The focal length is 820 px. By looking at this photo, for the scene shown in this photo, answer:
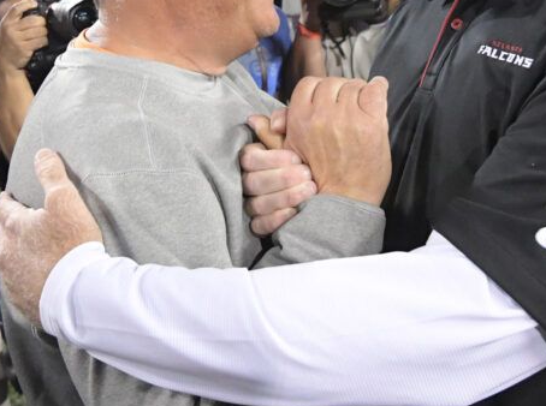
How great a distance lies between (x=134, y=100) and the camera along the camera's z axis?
1.22 m

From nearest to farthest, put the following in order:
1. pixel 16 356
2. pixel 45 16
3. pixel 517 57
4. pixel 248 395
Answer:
pixel 248 395, pixel 517 57, pixel 16 356, pixel 45 16

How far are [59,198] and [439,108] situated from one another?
0.60 metres

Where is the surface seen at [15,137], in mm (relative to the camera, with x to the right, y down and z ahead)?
(-779, -207, 2604)

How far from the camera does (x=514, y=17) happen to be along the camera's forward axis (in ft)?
4.09

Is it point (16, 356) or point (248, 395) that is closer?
point (248, 395)

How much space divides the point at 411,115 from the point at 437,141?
0.41 feet

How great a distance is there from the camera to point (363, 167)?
1110 millimetres

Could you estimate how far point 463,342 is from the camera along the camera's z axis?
95 centimetres

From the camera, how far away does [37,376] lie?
1.37 metres

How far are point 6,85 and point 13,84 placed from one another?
2cm

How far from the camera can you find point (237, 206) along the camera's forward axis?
121 centimetres

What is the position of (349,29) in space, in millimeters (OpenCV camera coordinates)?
(295, -673, 3117)

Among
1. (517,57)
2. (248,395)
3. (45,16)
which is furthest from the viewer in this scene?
(45,16)

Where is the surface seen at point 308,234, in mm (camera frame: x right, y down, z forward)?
(47, 39, 1066)

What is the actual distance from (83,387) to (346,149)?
45 centimetres

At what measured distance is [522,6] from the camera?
1.24 meters

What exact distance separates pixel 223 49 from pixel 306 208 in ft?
1.48

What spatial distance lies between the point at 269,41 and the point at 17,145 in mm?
2275

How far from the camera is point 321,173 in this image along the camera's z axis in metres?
1.12

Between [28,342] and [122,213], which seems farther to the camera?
[28,342]

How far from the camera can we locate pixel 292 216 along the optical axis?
1123mm

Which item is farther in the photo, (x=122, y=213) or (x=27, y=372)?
(x=27, y=372)
